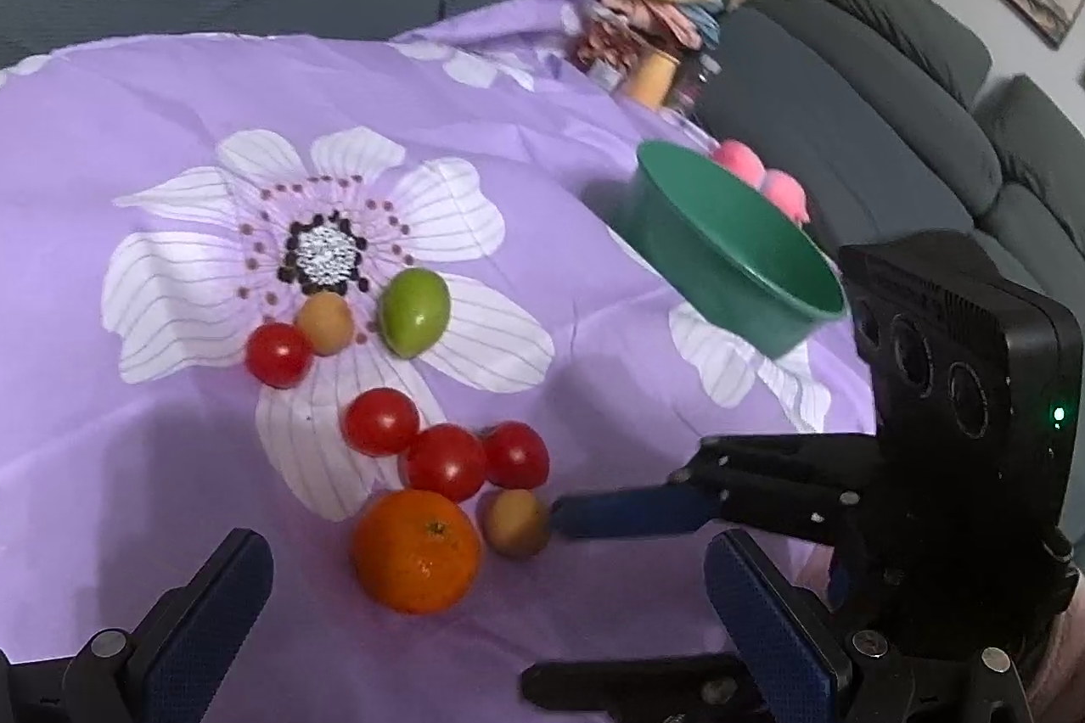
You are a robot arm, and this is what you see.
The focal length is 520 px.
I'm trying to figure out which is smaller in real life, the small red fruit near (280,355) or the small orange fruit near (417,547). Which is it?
The small red fruit.

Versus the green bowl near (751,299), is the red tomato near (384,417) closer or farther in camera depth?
Closer.

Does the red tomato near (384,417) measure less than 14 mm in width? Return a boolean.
False

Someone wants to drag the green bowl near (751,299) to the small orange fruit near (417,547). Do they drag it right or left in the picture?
Left.

